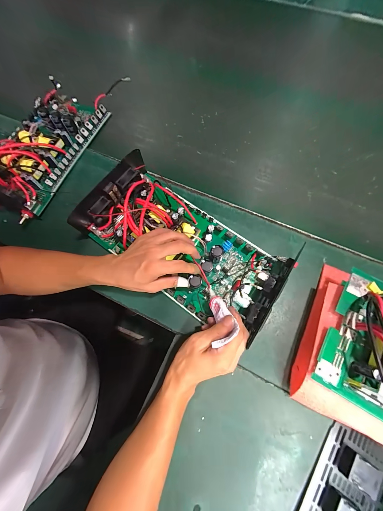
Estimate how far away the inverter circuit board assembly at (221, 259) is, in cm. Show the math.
Opposite edges: (88, 192), (276, 301)
Real span ~ 40.6 cm
Span in the image = sqrt((276 - 88)**2 + (301 - 192)**2) = 217 px
Focal length ~ 200 px
Distance from the camera = focal length * real span / span in the image = 200 * 40.6 / 217 = 37.4 cm
